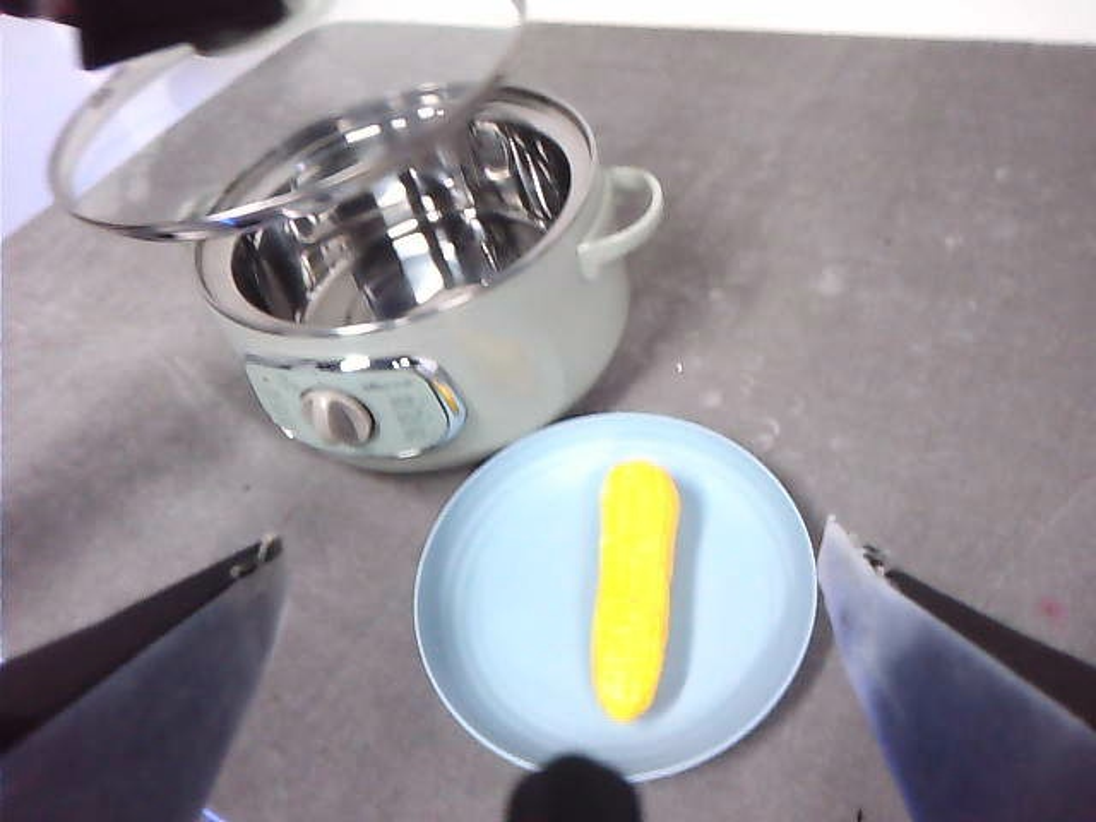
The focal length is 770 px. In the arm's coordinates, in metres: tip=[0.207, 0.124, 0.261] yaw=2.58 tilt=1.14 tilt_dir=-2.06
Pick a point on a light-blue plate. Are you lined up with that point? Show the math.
Light-blue plate: pixel (507, 569)
Going straight down, the gripper lands: below the image
Gap right in the image ≈ -0.064 m
Gap up in the image ≈ 0.151 m
Image right, in the arm's axes = (cos(yaw), sin(yaw)) = (cos(2.58), sin(2.58)) = (-0.846, 0.533)
Image up, in the arm's axes = (-sin(yaw), cos(yaw)) = (-0.533, -0.846)
Move = gap right × image right + gap up × image up = -0.064 × (-0.846, 0.533) + 0.151 × (-0.533, -0.846) = (-0.026, -0.162) m
Goal = tip + move = (0.207, 0.124) + (-0.026, -0.162) = (0.181, -0.038) m
Distance to move = √((-0.026)² + (-0.162)²) = 0.164 m
Lined up (within 0.02 m)? 0.164 ≥ 0.02, so no
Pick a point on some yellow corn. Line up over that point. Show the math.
Yellow corn: pixel (641, 506)
Going straight down, the gripper lands: below the image
Gap right in the image ≈ 0.011 m
Gap up in the image ≈ 0.158 m
Image right, in the arm's axes = (cos(yaw), sin(yaw)) = (cos(2.58), sin(2.58)) = (-0.846, 0.533)
Image up, in the arm's axes = (-sin(yaw), cos(yaw)) = (-0.533, -0.846)
Move = gap right × image right + gap up × image up = 0.011 × (-0.846, 0.533) + 0.158 × (-0.533, -0.846) = (-0.094, -0.128) m
Goal = tip + move = (0.207, 0.124) + (-0.094, -0.128) = (0.113, -0.004) m
Distance to move = √((-0.094)² + (-0.128)²) = 0.159 m
Already lined up (within 0.02 m)? 0.159 ≥ 0.02, so no
